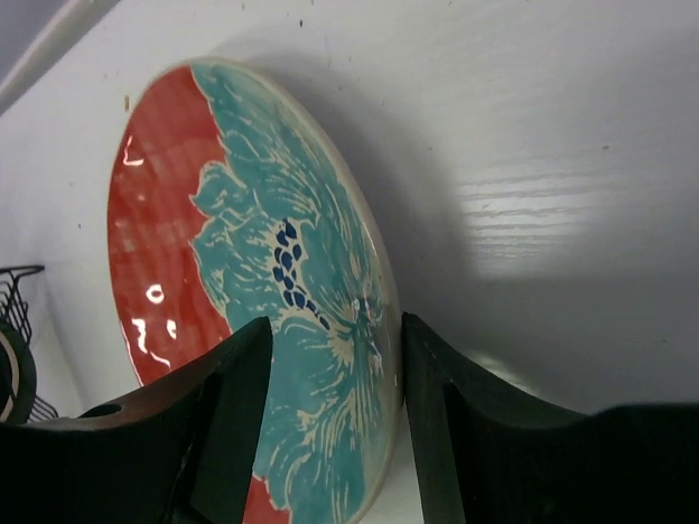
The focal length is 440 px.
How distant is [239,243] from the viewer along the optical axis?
0.204 meters

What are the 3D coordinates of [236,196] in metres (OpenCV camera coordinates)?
(-0.050, -0.029, 0.198)

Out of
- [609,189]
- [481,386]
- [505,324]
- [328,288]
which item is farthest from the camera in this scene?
[328,288]

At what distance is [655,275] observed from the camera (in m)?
0.104

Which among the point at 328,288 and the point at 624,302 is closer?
the point at 624,302

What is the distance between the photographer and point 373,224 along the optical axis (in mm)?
135

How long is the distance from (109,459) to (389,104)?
0.128 meters

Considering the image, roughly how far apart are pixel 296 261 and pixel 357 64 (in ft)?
0.252

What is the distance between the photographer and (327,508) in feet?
0.562

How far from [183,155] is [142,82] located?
8.0 cm

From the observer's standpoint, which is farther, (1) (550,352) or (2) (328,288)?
(2) (328,288)

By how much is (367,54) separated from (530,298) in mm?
95

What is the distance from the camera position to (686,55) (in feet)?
0.309

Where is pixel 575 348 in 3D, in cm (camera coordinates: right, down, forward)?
(6.2, 2.4, 12.0)

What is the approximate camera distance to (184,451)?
70 mm

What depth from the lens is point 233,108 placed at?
175 mm

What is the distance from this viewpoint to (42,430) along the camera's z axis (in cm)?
4.3

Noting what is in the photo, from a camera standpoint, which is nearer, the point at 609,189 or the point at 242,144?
the point at 609,189

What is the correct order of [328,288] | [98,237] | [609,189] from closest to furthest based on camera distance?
[609,189]
[328,288]
[98,237]

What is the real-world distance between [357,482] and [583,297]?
0.332 feet

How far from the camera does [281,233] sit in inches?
7.15

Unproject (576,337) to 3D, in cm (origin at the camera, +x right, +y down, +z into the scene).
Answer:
(6.2, 2.1, 11.9)

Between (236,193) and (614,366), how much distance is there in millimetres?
157
